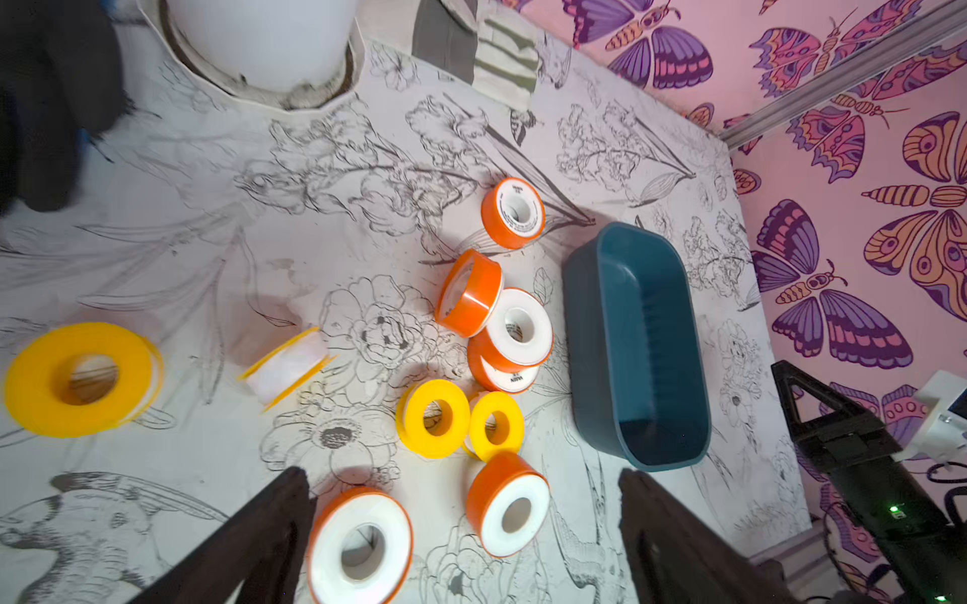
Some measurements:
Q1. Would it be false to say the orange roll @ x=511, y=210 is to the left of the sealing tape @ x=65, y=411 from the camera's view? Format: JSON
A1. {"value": "yes"}

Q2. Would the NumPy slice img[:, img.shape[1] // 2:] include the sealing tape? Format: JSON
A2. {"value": "no"}

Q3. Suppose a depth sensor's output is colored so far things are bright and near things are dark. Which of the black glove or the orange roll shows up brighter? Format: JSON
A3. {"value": "the orange roll"}

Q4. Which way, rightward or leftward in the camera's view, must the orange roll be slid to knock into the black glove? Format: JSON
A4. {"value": "leftward"}

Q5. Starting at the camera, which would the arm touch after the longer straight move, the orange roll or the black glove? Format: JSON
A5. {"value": "the orange roll"}

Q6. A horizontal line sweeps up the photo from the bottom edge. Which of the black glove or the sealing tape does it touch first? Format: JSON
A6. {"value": "the sealing tape"}

